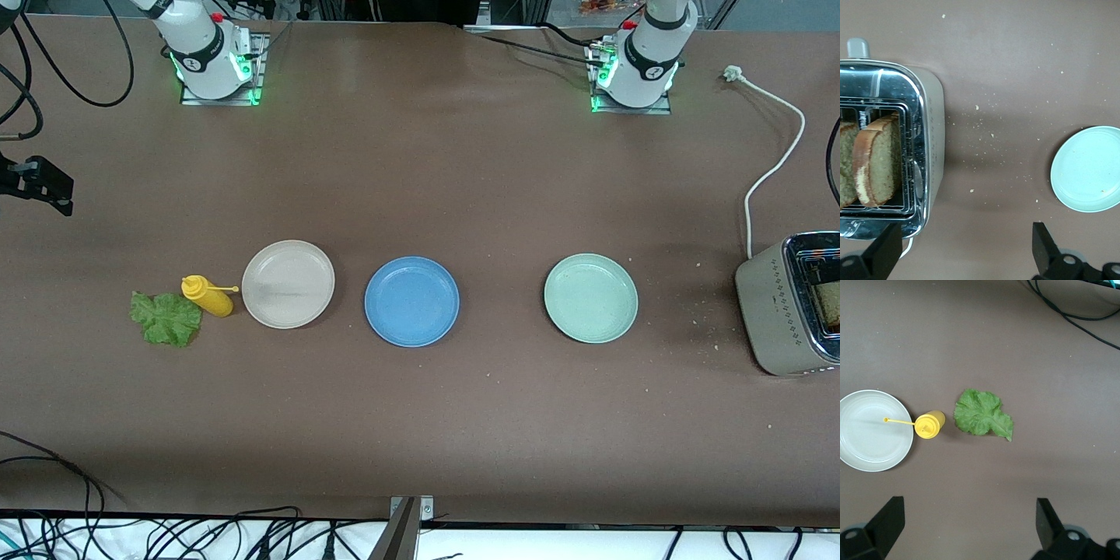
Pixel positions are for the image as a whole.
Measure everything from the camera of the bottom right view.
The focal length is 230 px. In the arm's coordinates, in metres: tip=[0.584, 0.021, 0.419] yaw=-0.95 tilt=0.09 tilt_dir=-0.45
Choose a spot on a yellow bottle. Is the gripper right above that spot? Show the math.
Yellow bottle: pixel (929, 424)
Going straight down, the gripper lands at: (968, 432)
Offset right in the image ~ -0.072 m
Offset up in the image ~ 0.035 m
Image right, in the arm's axes = (cos(yaw), sin(yaw)) = (cos(-0.95), sin(-0.95)) = (0.582, -0.813)
Image up, in the arm's axes = (-sin(yaw), cos(yaw)) = (0.813, 0.582)
Move = offset right * image right + offset up * image up = -0.072 * (0.582, -0.813) + 0.035 * (0.813, 0.582) = (-0.013, 0.079) m
Target = tip + move = (0.584, 0.021) + (-0.013, 0.079) = (0.571, 0.100) m
Distance to move = sqrt((-0.013)**2 + 0.079**2) = 0.080 m
Lined up (within 0.02 m)? 0.080 >= 0.02, so no
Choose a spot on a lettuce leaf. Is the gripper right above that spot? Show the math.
Lettuce leaf: pixel (983, 413)
Going straight down, the gripper lands at: (968, 432)
Offset right in the image ~ 0.037 m
Offset up in the image ~ 0.048 m
Image right, in the arm's axes = (cos(yaw), sin(yaw)) = (cos(-0.95), sin(-0.95)) = (0.582, -0.813)
Image up, in the arm's axes = (-sin(yaw), cos(yaw)) = (0.813, 0.582)
Move = offset right * image right + offset up * image up = 0.037 * (0.582, -0.813) + 0.048 * (0.813, 0.582) = (0.061, -0.002) m
Target = tip + move = (0.584, 0.021) + (0.061, -0.002) = (0.645, 0.019) m
Distance to move = sqrt(0.061**2 + (-0.002)**2) = 0.061 m
Lined up (within 0.02 m)? 0.061 >= 0.02, so no
